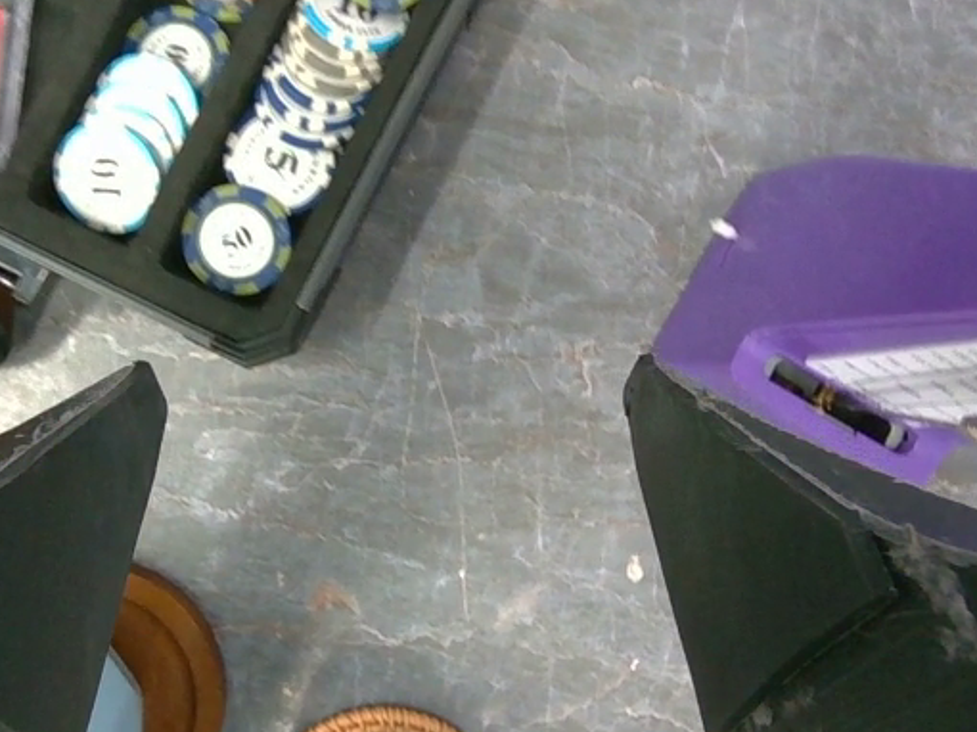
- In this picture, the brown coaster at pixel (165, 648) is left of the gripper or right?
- The answer is left.
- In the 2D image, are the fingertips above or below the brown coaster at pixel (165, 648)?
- In the 2D image, the fingertips are above the brown coaster at pixel (165, 648).
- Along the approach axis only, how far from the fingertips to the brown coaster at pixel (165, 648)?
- About 12 mm, forward only.
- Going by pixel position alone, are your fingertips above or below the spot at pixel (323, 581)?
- The fingertips appear above the spot at pixel (323, 581) in the picture.
